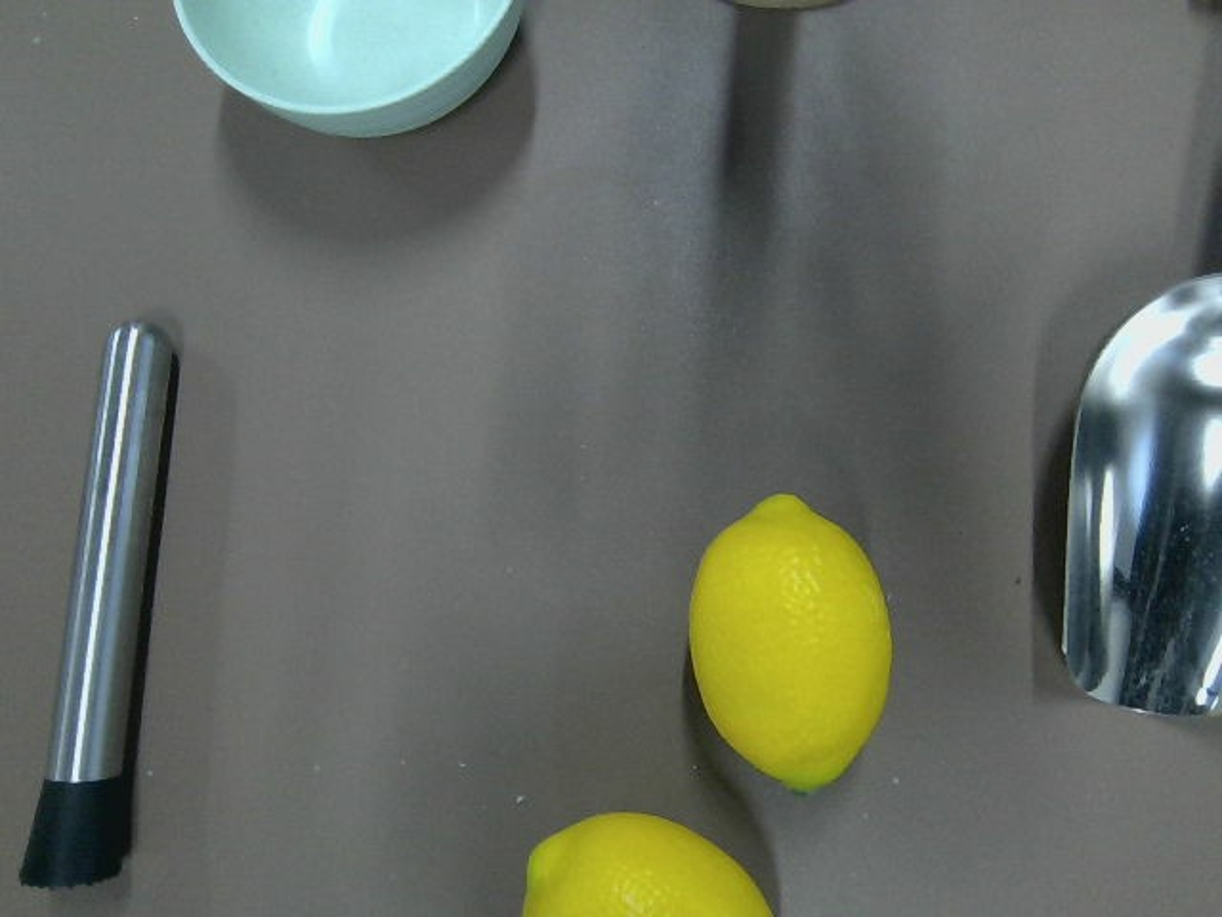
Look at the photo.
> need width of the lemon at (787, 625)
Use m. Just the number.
0.073
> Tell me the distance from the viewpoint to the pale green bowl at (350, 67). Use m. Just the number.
0.369
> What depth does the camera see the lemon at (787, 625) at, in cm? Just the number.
26.4
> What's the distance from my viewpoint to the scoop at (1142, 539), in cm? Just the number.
30.6
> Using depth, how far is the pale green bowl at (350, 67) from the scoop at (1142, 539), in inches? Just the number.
14.0
